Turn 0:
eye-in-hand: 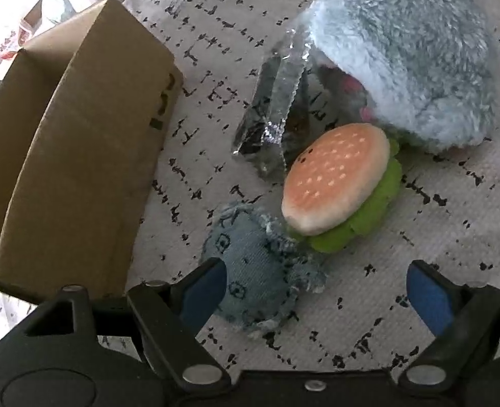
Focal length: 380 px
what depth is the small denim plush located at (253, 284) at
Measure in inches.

7 inches.

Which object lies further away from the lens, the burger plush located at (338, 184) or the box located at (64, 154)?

The box.

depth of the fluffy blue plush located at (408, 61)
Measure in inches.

5 inches.

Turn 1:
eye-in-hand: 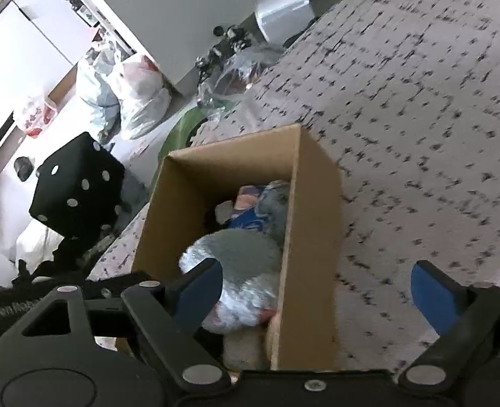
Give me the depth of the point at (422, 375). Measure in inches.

2 inches.

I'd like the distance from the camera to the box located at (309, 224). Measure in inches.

11 inches.

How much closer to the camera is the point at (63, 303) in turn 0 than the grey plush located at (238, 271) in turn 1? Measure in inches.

8 inches.

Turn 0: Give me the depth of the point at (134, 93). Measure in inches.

10 inches.

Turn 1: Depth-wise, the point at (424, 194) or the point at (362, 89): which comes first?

The point at (424, 194).

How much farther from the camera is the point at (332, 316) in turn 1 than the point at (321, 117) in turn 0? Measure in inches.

3 inches.

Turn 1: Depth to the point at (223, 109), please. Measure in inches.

46 inches.

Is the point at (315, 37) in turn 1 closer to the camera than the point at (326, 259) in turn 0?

No.

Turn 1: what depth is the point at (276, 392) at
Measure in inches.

2 inches.

